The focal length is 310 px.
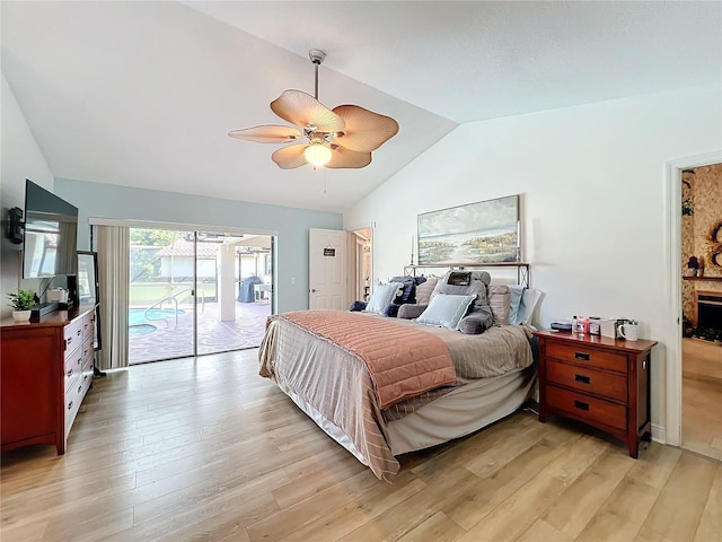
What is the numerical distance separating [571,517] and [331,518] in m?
1.27

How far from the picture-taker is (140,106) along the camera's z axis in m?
2.91

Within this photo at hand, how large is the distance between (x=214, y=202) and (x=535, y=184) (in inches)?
174

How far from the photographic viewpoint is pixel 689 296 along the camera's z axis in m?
5.64

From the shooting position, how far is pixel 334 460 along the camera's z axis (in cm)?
218

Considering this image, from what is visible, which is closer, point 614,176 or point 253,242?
point 614,176

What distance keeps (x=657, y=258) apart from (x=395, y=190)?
11.0ft

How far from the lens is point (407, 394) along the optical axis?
196 centimetres

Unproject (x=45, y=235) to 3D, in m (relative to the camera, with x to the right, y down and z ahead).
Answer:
(-2.63, -0.30, 2.60)

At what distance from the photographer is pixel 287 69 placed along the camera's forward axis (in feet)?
8.59

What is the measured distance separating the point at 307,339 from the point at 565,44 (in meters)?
2.73

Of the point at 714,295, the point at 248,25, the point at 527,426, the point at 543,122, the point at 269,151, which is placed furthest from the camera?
the point at 714,295

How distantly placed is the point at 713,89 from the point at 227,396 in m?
4.78

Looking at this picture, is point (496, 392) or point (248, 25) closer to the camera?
point (248, 25)

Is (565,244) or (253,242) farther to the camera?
(253,242)

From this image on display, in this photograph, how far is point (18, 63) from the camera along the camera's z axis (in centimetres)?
234

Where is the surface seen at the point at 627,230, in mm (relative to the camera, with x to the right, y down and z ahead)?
(2218, -333, 2590)

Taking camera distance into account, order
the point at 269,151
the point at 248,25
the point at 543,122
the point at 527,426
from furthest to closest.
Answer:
the point at 269,151 → the point at 543,122 → the point at 527,426 → the point at 248,25

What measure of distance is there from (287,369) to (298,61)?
2697mm

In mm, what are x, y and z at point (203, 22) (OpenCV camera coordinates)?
(-1101, -1740, 2180)

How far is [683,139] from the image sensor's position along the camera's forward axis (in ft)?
7.64

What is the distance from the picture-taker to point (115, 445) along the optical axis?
2344 millimetres

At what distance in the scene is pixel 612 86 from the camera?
2369 millimetres
